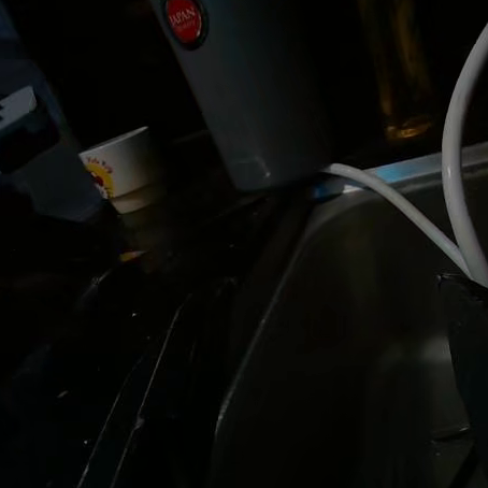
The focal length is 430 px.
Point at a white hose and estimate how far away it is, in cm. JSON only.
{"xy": [339, 169], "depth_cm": 41.6}
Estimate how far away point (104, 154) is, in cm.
47.1
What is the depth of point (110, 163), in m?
0.48
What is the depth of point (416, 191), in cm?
39.4
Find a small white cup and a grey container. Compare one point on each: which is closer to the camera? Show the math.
Small white cup: at (124, 168), depth ≈ 48.0 cm
Grey container: at (250, 72), depth ≈ 36.3 cm
Depths: 36.3 < 48.0
Closer: grey container
